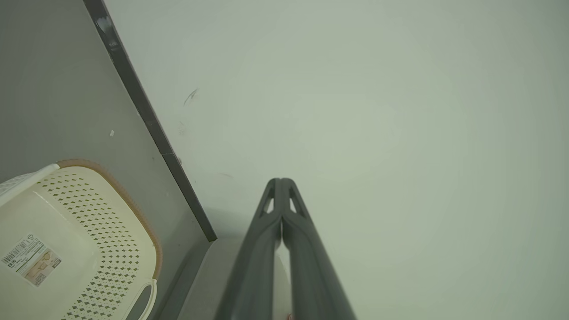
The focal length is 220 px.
Prompt: Depth to the surface at 380,48, please.
A: 76.9 cm B: 46.0 cm
Response: B

Prompt: What is the depth value of the surface at 358,263?
A: 91.3 cm B: 200.0 cm
Response: A

Prompt: Pick the nearer of the surface at 154,210 and the surface at 75,250.
A: the surface at 75,250 B: the surface at 154,210
Response: A

Prompt: Between the surface at 154,210 and the surface at 136,277, what's the distance?
A: 7.6 cm B: 26.7 cm C: 50.1 cm D: 14.2 cm
Response: B

